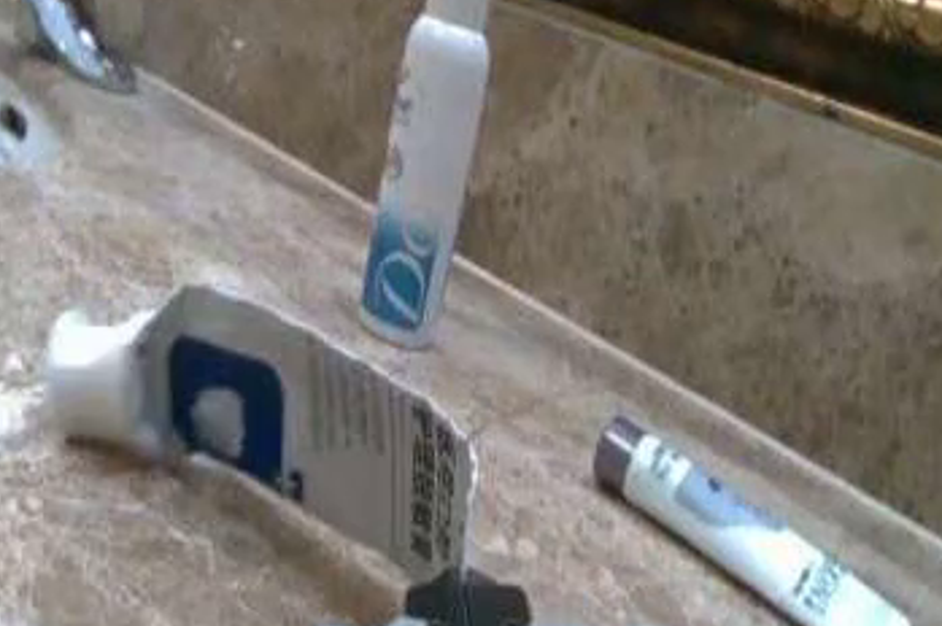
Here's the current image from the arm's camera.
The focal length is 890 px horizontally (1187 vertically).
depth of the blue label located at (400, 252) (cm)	40
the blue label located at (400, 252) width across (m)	0.03
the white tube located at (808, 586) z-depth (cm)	30
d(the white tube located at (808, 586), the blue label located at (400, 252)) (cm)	20
